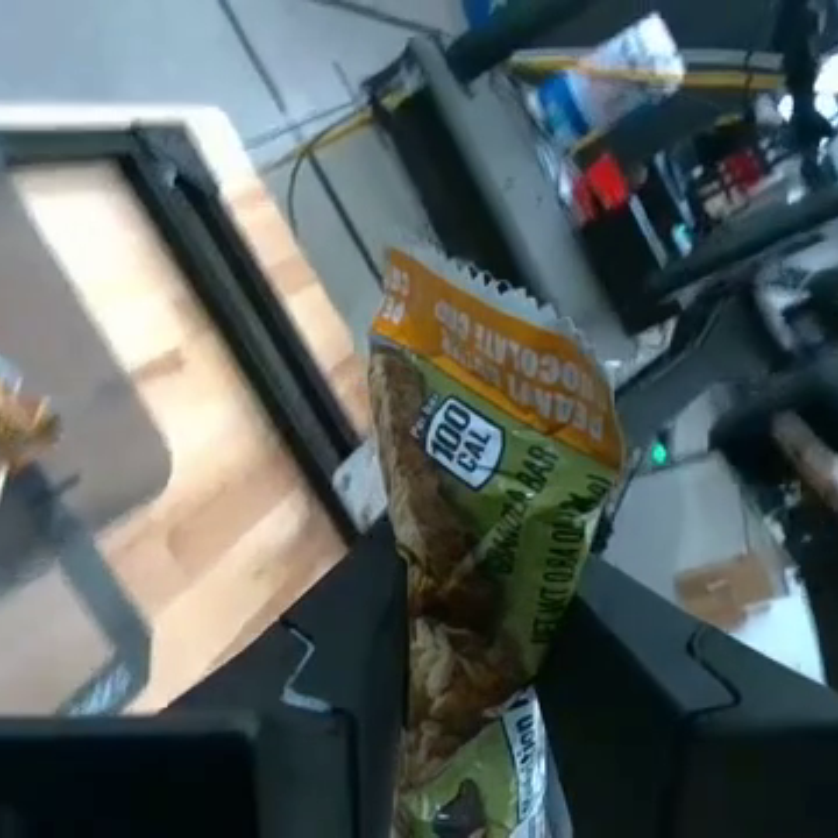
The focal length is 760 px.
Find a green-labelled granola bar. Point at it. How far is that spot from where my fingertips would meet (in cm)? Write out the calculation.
Where the fingertips would meet: pixel (467, 558), depth: about 11.0 cm
Green-labelled granola bar: pixel (489, 503), depth: about 8.2 cm
Forward = object depth - fingertip depth = 8.2 - 11.0 = -2.8 cm
Right of the fingertips: about 0.0 cm
Down from the fingertips: about -1.1 cm
Distance = sqrt(forward^2 + right^2 + down^2) = sqrt((-2.8)^2 + 0.0^2 + (-1.1)^2) = 3.0 cm
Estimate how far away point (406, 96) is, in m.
0.849
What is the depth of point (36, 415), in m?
0.370
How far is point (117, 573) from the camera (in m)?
0.412
